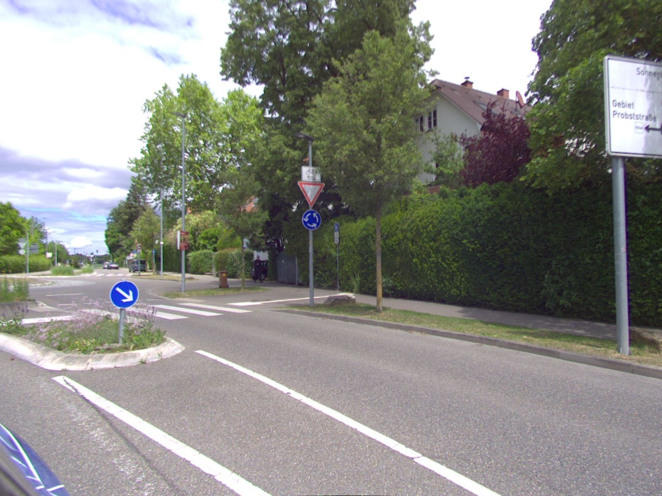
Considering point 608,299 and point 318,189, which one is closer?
point 608,299

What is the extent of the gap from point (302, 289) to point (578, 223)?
1445 cm

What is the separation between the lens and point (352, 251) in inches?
735

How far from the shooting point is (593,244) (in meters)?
9.65

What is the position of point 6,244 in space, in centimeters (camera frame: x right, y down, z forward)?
(-3764, -42, 4970)

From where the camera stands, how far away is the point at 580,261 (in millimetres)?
9875

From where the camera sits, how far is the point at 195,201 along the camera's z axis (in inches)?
1861

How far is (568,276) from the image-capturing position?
1012 centimetres

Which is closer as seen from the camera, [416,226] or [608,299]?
[608,299]

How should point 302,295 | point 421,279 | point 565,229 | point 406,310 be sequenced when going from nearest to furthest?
point 565,229, point 406,310, point 421,279, point 302,295

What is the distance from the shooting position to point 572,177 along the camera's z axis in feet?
29.3

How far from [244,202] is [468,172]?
10.2 metres

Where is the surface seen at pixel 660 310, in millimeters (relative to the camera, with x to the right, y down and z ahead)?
(7034, 1299, 8519)

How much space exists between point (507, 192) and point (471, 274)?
267 centimetres

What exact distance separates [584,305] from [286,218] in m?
18.7

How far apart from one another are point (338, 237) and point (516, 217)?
9888 millimetres

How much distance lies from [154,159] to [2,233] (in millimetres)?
23403

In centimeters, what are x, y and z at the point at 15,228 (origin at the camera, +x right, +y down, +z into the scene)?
(-4212, -254, 5715)

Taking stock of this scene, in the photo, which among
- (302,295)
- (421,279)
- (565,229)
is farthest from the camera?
(302,295)

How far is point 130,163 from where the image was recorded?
170ft

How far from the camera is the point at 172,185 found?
51.0 meters

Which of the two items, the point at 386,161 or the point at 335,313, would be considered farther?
the point at 335,313

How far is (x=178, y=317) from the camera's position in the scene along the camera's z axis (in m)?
11.1
